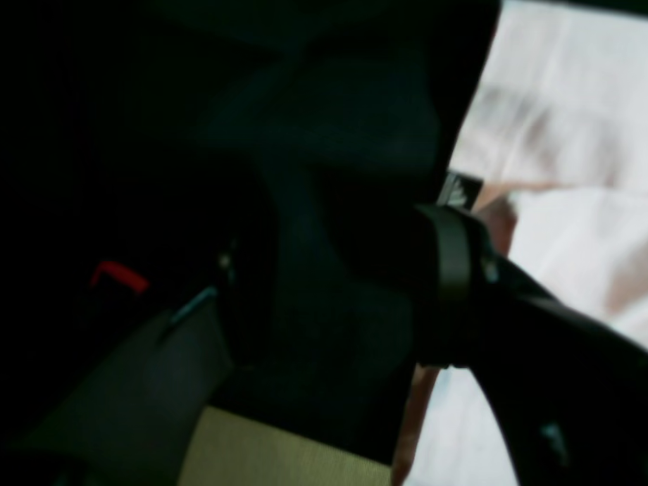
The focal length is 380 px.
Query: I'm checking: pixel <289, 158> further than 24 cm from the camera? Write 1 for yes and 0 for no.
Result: 0
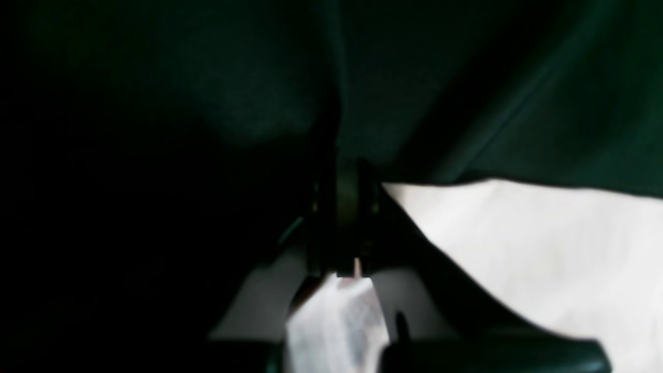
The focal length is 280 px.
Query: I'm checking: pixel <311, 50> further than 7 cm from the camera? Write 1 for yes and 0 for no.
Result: 1
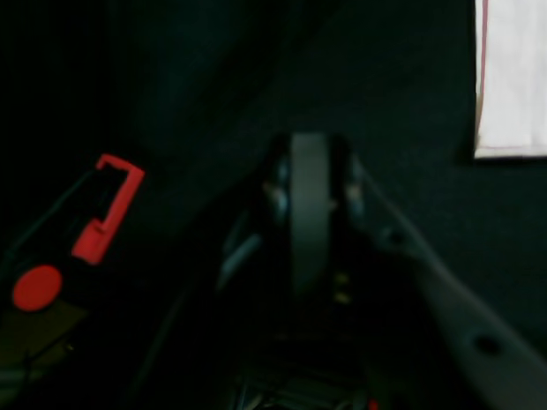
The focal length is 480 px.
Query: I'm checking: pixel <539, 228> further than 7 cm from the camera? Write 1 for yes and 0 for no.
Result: 1
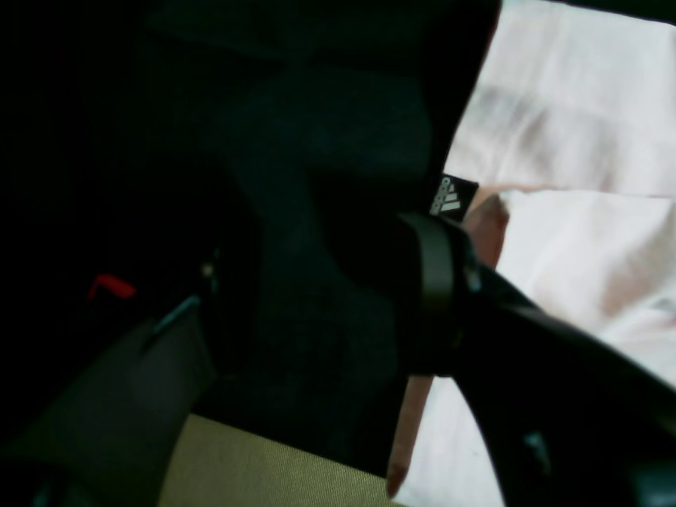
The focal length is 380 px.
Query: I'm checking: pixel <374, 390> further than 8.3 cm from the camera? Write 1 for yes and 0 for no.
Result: 1
